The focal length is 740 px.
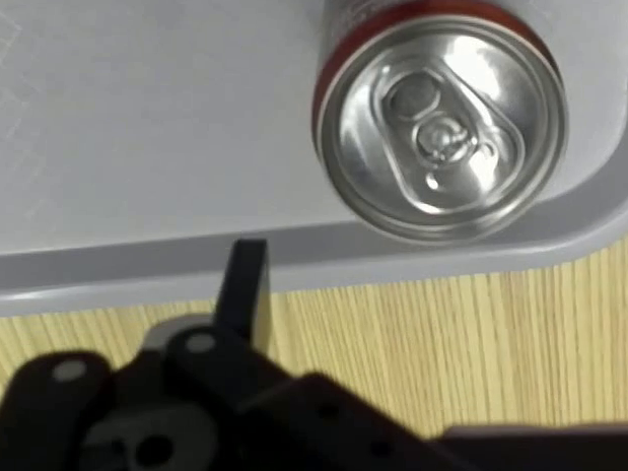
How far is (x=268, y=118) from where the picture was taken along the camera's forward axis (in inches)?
10.60

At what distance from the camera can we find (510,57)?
0.149 m

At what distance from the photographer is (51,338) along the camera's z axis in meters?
0.329

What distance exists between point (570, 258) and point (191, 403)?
0.206m

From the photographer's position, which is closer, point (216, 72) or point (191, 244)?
point (216, 72)

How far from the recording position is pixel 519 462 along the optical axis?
0.295 feet

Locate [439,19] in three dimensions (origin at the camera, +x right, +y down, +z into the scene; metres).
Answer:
(0.026, -0.044, 0.147)

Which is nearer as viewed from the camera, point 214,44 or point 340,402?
point 340,402

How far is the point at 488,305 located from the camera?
12.32 inches

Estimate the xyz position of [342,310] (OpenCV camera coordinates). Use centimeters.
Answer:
(1.2, 3.1, 31.7)

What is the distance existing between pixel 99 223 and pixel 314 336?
10.2cm

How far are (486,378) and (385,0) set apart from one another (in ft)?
0.711

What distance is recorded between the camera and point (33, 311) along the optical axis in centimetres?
30.1

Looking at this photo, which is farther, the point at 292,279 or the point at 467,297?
the point at 467,297

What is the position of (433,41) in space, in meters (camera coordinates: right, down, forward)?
(0.024, -0.040, 0.149)

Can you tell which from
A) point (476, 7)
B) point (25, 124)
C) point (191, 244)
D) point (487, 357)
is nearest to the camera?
point (476, 7)

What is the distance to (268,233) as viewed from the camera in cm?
29.4

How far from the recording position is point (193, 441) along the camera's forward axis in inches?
4.25

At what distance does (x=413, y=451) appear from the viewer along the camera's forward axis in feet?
0.273

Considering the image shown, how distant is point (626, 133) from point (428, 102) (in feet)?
0.468

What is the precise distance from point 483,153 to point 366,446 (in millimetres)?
91

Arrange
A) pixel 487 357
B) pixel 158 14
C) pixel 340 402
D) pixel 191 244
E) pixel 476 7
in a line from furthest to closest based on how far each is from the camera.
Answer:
pixel 487 357 > pixel 191 244 > pixel 158 14 > pixel 476 7 > pixel 340 402
